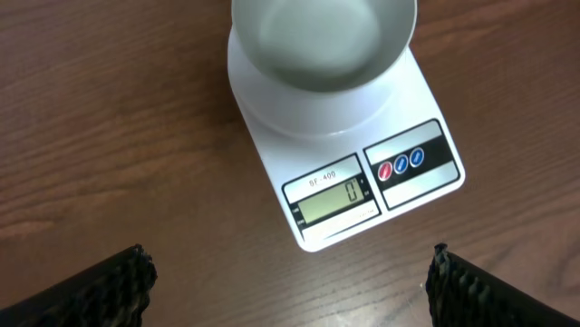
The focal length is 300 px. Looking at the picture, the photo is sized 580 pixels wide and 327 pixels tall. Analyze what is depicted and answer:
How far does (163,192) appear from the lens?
0.869 feet

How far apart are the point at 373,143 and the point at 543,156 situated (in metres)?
0.158

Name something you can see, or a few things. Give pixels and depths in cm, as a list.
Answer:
- scale (363, 182): 24.3 cm

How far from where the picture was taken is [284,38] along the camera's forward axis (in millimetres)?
232

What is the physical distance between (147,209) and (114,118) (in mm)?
91

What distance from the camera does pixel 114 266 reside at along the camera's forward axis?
0.080 m

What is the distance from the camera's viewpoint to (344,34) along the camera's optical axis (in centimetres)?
23.1

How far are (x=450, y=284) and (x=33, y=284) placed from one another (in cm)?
33.5

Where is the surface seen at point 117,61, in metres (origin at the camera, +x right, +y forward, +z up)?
(-0.167, 0.278, 0.098)

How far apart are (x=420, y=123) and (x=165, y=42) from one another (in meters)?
0.244

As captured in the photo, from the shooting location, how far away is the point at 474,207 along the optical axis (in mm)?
257

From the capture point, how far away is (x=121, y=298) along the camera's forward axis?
0.083m

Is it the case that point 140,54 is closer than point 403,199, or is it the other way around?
point 403,199

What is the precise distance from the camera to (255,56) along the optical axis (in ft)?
0.657

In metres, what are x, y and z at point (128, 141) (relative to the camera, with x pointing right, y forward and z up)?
(-0.152, 0.270, 0.021)

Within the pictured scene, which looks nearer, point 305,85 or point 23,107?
point 305,85

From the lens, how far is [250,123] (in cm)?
24.4

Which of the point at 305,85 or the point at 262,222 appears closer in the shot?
the point at 305,85
